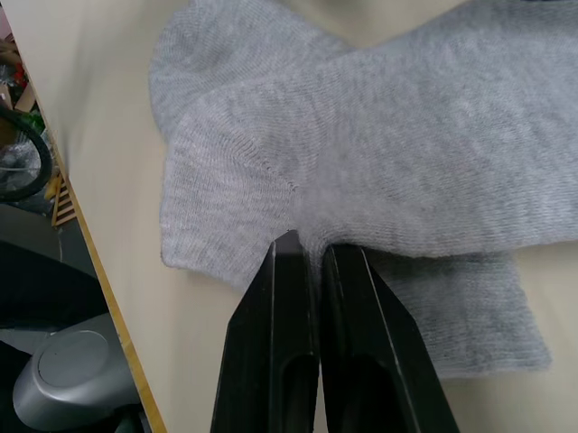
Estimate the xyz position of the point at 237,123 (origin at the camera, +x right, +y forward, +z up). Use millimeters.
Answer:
(-16, 113, 29)

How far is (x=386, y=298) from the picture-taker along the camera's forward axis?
6.7 centimetres

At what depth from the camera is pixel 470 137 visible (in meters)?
0.081

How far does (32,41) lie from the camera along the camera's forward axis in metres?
0.303

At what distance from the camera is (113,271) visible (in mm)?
155

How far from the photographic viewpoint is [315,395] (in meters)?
0.060

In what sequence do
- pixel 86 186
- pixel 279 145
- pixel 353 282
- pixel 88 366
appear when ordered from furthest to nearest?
1. pixel 88 366
2. pixel 86 186
3. pixel 279 145
4. pixel 353 282

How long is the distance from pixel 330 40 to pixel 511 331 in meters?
0.104

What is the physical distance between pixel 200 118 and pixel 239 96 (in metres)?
0.015

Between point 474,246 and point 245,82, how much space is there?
0.087 meters

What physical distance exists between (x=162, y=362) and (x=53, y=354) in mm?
240

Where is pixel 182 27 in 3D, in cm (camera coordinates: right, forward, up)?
(-4.4, 14.7, 7.7)

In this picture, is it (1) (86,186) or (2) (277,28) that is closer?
(2) (277,28)

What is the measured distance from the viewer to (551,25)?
8.6 cm

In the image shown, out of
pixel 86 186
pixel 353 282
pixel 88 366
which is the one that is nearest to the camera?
pixel 353 282

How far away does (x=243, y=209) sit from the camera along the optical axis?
0.108 metres

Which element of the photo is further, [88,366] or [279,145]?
[88,366]

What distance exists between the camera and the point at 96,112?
0.211m

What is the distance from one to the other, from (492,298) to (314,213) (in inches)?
1.77

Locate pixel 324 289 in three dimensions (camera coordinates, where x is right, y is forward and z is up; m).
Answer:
(0.007, 0.073, -0.016)

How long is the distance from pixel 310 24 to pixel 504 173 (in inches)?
3.56

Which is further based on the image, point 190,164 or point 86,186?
point 86,186

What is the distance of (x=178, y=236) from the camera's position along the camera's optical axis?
10.9 cm
